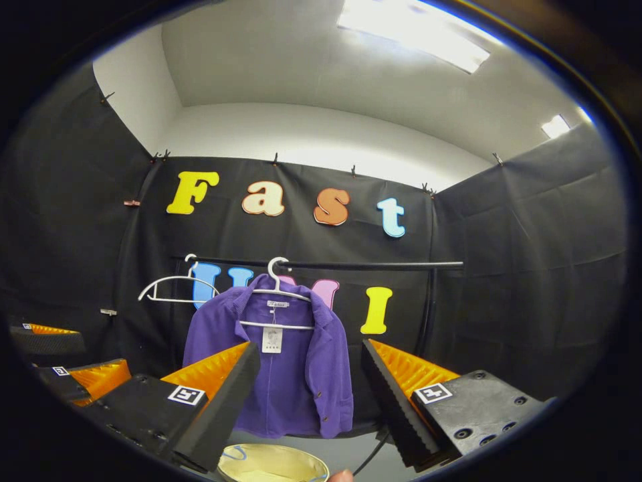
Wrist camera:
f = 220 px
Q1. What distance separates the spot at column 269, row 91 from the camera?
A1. 65.6 in.

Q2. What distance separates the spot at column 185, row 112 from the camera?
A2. 60.6 in.

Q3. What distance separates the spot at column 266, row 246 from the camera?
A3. 41.7 in.

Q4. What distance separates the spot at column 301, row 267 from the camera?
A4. 19.6 in.

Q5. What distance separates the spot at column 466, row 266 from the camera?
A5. 39.3 in.

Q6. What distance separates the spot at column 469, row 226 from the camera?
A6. 41.0 in.

